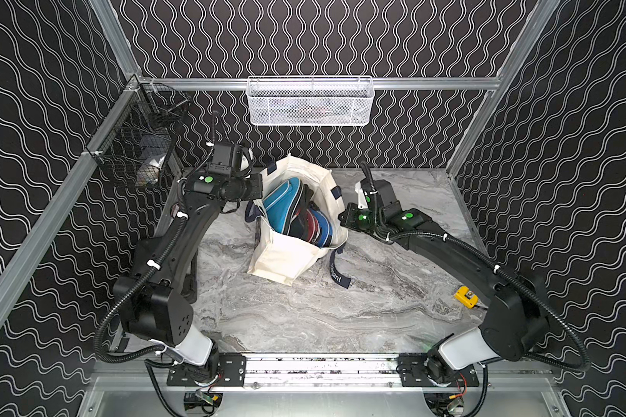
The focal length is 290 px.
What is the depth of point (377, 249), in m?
0.999
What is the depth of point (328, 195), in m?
0.898
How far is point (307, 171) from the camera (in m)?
0.923
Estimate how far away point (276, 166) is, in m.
0.866
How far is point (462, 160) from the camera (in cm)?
119.1
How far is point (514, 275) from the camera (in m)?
0.460
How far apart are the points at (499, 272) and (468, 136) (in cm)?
80.9
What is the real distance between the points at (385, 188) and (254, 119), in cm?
49.6
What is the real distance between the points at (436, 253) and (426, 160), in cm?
80.6
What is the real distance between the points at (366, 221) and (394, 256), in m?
0.331
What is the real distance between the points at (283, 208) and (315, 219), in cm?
13.3
